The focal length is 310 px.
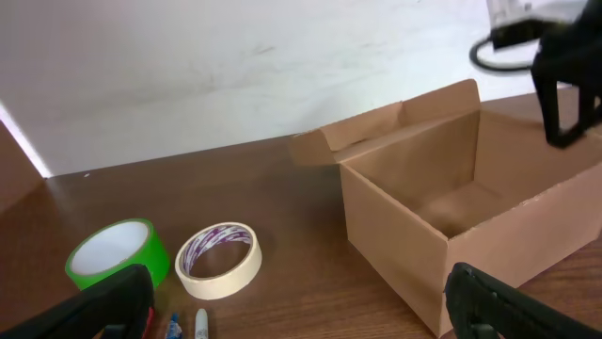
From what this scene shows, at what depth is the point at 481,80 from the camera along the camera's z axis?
0.584 m

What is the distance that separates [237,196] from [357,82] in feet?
1.022

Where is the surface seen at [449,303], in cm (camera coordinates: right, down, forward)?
(4.6, 4.1, 9.5)

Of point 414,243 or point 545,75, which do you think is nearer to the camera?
point 414,243

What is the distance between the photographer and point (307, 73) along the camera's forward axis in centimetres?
56.7

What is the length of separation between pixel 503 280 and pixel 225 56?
51.8 cm

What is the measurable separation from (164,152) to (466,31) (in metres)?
0.624

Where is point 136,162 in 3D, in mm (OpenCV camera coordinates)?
(-351, -17, 643)

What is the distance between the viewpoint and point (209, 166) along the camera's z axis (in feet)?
1.869

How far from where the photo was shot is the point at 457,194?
0.380 metres

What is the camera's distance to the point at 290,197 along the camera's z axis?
436mm

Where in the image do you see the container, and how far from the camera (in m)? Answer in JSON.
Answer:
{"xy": [451, 217], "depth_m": 0.347}

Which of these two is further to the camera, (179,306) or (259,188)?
(259,188)

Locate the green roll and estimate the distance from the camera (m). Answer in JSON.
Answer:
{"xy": [113, 254], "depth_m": 0.354}

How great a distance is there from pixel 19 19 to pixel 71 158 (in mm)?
263

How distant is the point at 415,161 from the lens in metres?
0.338

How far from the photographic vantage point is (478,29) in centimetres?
53.8

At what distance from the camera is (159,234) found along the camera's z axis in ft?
1.359

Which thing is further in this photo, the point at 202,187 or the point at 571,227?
the point at 202,187
